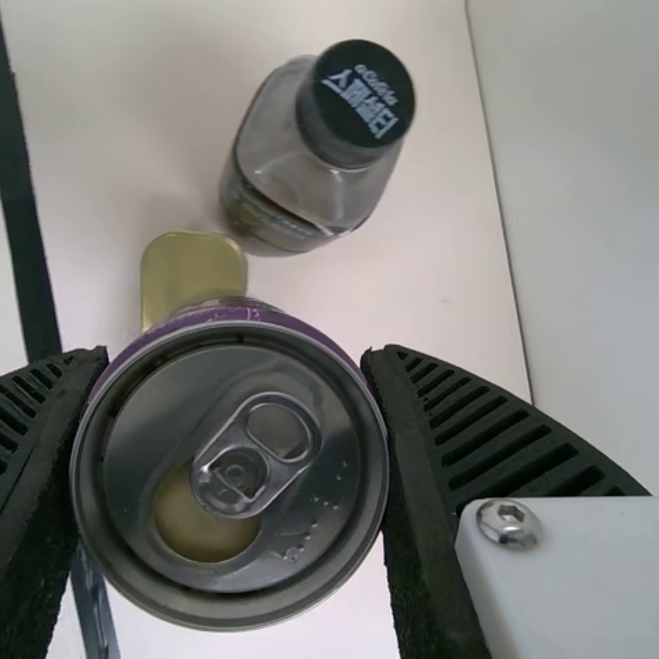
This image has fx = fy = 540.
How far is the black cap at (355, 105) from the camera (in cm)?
18.0
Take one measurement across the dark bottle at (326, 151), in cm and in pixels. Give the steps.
Real size ≈ 6.2 cm
Opposite edges: (245, 119), (388, 176)
Size in pixels = √((388 - 245)² + (176 - 119)²) = 154 px
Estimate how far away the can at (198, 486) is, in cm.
9.3
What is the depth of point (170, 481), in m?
0.094
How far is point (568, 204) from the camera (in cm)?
32.5
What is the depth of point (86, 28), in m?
0.320
